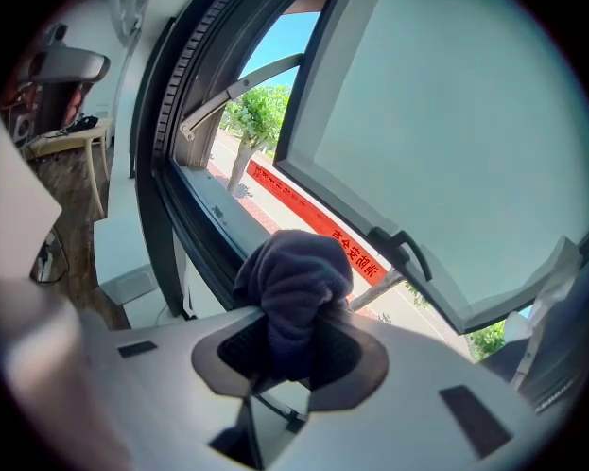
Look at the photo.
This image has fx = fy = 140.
Work out how far the spot at [390, 244] is from the camera's viewpoint. Answer in cm. No need to be exact. Don't use digits.
Answer: thirty-one centimetres
Work out how far the dark blue cloth seen at [296, 273] is from the camera's viewpoint. Answer in cm. No need to be exact. Don't use digits.
Answer: nine centimetres
Work out how far the spot at [181, 304] is from the camera's viewpoint. Answer in cm. No need to be exact. Don't use digits.
Answer: fifty-six centimetres
Work out how far the spot at [271, 253] is from the camera's viewpoint. Answer in cm. No need to be exact. Don't use digits.
Answer: ten centimetres
Work out how far the spot at [336, 289] is from the camera's viewpoint. Answer in cm. No need to be exact. Don't use digits.
Answer: nine centimetres
Work out how far the spot at [324, 301] is from the camera's viewpoint. Answer in cm. No need to be exact. Don't use digits.
Answer: eight centimetres
What's the range from the camera to the spot at [413, 194], in cm? No need to be exact. Don't use digits.
Answer: twenty-four centimetres
